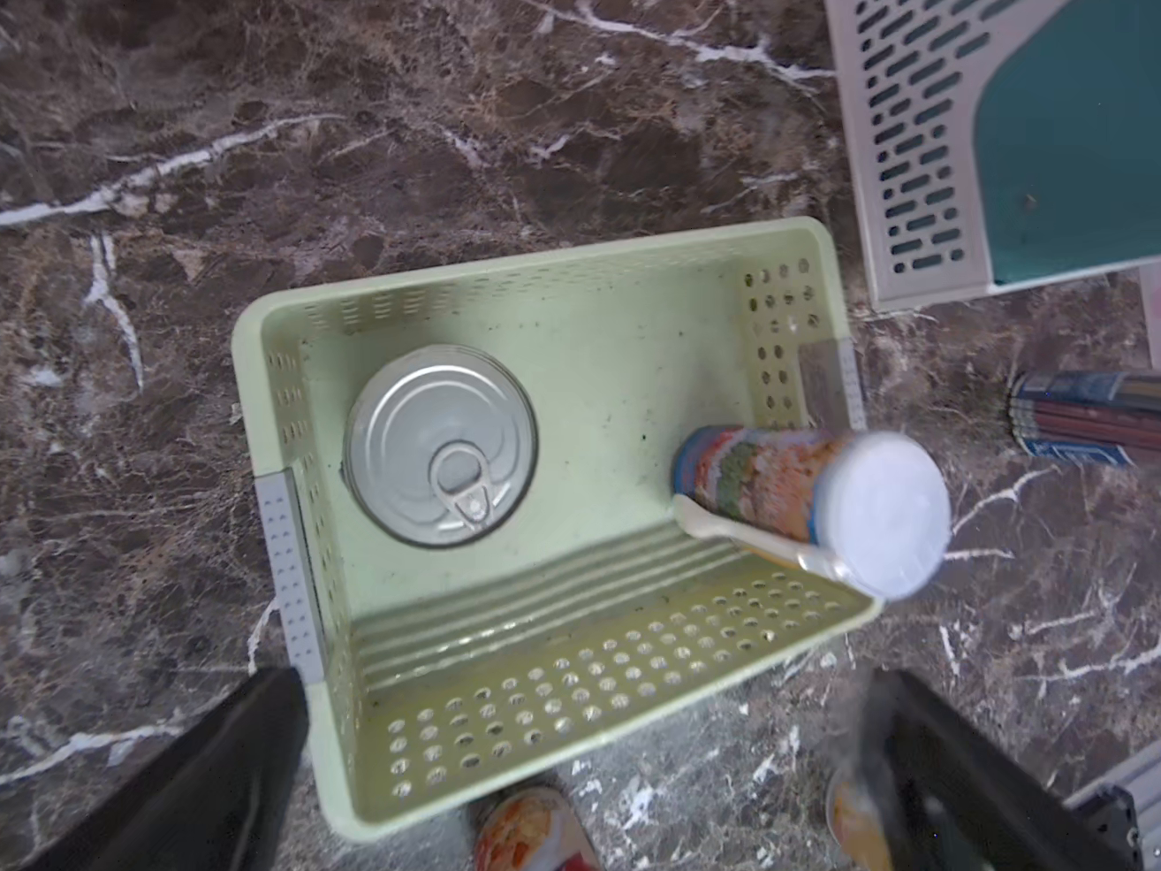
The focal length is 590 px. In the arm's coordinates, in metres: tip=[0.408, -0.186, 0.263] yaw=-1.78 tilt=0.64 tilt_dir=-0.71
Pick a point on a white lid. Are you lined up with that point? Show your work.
White lid: pixel (881, 513)
Where the gripper would land if it went straight down: (455, 534)
Error right in the picture ≈ 0.171 m
Error up in the picture ≈ 0.005 m
Picture right, in the arm's axes = (cos(yaw), sin(yaw)) = (cos(-1.78), sin(-1.78)) = (-0.208, -0.978)
Picture up, in the arm's axes = (-sin(yaw), cos(yaw)) = (0.978, -0.208)
Move = error right × picture right + error up × picture up = 0.171 × (-0.208, -0.978) + 0.005 × (0.978, -0.208) = (-0.031, -0.168) m
New position = tip + move = (0.408, -0.186) + (-0.031, -0.168) = (0.377, -0.354) m
Distance to move = √((-0.031)² + (-0.168)²) = 0.171 m
Lined up (within 0.02 m)? 0.171 ≥ 0.02, so no
